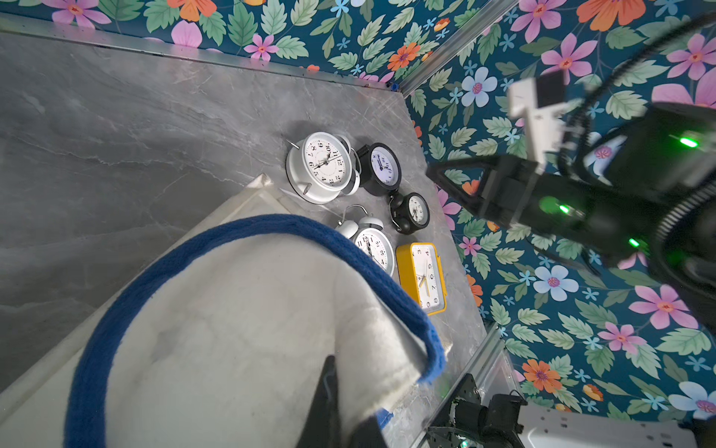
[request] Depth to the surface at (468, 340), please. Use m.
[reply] Maybe 0.640 metres.
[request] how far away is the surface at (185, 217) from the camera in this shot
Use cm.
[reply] It's roughly 32.9 centimetres from the lens.
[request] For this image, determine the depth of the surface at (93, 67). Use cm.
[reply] Around 31.0 centimetres.
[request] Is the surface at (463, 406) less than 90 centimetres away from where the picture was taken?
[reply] Yes.
